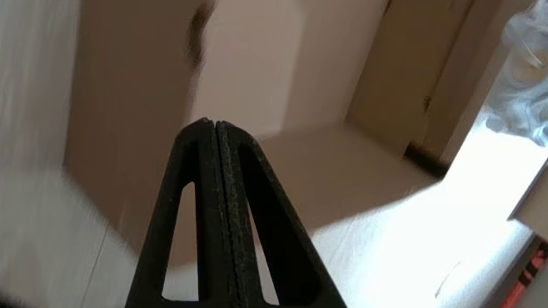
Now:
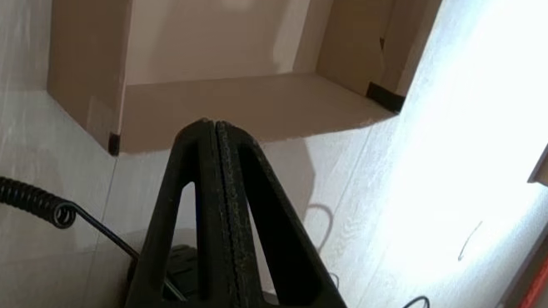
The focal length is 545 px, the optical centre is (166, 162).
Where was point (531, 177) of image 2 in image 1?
[511, 215]
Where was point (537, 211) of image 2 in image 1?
[508, 247]
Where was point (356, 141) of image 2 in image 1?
hidden
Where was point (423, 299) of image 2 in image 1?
out of view
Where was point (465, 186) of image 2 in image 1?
[450, 229]
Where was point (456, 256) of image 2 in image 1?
[433, 293]
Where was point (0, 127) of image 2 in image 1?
out of view
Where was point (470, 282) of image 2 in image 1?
out of view
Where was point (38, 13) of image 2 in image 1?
[22, 88]
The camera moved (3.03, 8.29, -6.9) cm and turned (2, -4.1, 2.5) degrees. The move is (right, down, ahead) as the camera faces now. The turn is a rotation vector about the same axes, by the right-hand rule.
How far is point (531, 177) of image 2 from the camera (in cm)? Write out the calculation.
In image 1: (511, 215)
Lens distortion: small
Corrected for the turn = (511, 215) rotated by (-2, 4.1, -2.5) degrees = (572, 221)
Shift in y = 221 − 177 = 44 px
Pixels from centre = 221 − 162 = 59 px
Depth = (focal length × move down − pixels from centre × move ahead) ÷ shift = (545 × 8.29 − 59 × (-6.9)) ÷ 44 = (4518.05 − (-407.1)) ÷ 44 = 4925.15 ÷ 44 = 111.9 cm
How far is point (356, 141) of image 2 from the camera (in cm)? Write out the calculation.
In image 1: hidden, so can't triangulate
Depth by eye ≈ 72.3 cm
